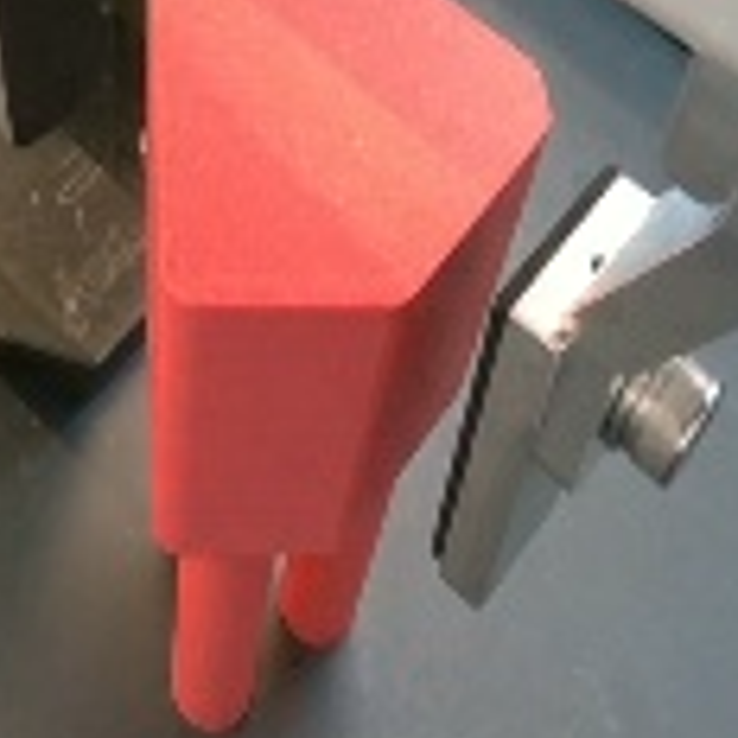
Prompt: The surface at column 47, row 601 from the surface at column 289, row 124, distance (centimeters)?
Response: 10.5 cm

Prompt: Along the viewing direction, how far away is the surface at column 9, row 334 (centimeters)?
Response: 17.8 cm

Prompt: How far is the surface at column 136, row 104 from me, looking through this camera (centimeters)?
Response: 25.1 cm

Prompt: The surface at column 66, row 703 nearer to the lens than the surface at column 728, row 671?
Response: yes

Prompt: how far away is the surface at column 47, row 601 from the camera in this shot
Give it in centimeters.
Response: 18.9 cm

Prompt: I'd like the distance from the camera to the surface at column 289, row 124. Give it in centimeters.
Response: 11.9 cm

